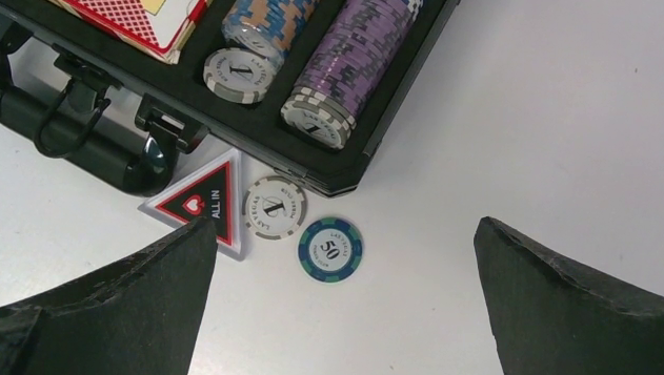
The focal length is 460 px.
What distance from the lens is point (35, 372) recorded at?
0.065 meters

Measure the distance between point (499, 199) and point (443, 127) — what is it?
0.195 feet

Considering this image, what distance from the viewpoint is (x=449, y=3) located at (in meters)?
0.259

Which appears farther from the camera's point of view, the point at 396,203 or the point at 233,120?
the point at 396,203

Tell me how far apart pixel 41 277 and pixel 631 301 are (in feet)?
1.020

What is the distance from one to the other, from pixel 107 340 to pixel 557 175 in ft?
0.943

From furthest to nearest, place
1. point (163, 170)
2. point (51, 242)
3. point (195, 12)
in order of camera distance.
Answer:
point (51, 242) → point (163, 170) → point (195, 12)

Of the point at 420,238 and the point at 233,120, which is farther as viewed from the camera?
the point at 420,238

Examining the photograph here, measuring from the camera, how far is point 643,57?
30.8 cm

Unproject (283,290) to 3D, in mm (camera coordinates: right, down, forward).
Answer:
(-30, 64, 285)

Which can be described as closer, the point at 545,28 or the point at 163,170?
the point at 163,170

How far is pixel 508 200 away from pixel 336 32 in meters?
0.155

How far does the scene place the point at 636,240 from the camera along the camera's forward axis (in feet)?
0.952

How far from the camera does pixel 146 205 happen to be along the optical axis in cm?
28.9

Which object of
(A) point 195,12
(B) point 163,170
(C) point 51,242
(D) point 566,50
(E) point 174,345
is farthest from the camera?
(D) point 566,50

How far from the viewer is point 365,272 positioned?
28.6 centimetres

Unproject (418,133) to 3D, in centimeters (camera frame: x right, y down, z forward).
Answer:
(5.8, -3.6, 29.9)

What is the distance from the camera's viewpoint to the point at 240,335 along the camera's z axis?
281 millimetres

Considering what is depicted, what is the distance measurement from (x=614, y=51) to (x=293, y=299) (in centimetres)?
27.9

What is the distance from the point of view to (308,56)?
0.250 meters

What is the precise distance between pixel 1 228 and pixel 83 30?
0.136m

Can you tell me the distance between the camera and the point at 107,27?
244mm

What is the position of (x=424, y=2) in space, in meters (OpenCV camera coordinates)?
(0.053, -0.105, 0.252)
